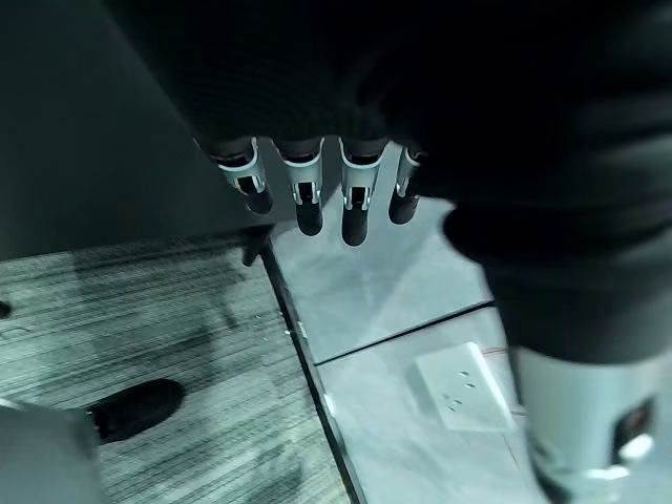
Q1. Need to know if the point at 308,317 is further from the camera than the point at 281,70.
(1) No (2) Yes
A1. 2

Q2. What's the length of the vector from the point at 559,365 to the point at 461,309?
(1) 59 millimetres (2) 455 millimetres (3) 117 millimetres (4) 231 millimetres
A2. 4

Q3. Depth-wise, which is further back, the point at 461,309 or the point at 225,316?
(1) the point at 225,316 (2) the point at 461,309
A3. 1

